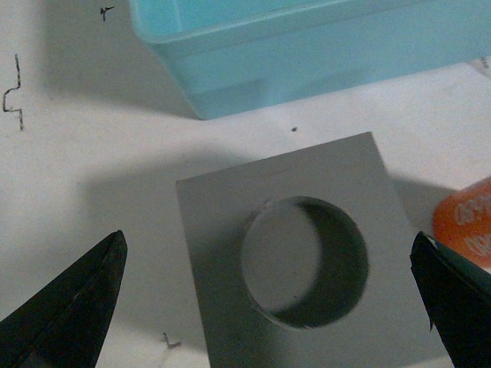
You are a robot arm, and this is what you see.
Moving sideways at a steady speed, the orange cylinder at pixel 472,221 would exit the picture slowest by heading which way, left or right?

Left

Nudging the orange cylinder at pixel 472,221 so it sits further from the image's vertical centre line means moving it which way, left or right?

Right

